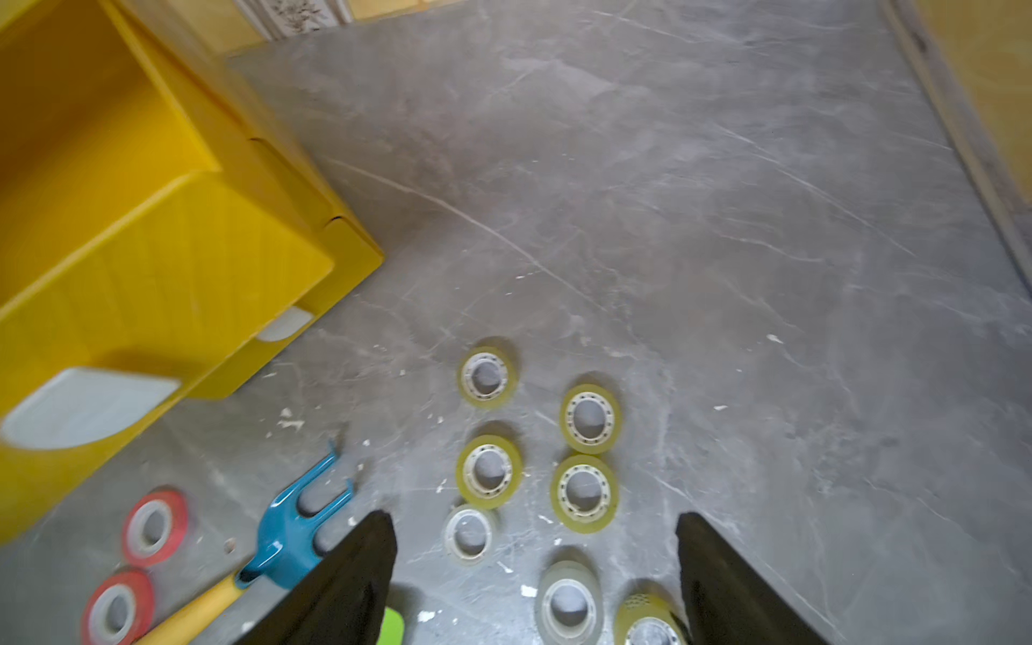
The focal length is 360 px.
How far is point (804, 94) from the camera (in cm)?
33.6
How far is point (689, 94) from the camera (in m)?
0.35
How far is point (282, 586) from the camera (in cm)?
27.0
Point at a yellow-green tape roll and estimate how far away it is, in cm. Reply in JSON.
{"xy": [485, 493], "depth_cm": 26.9}
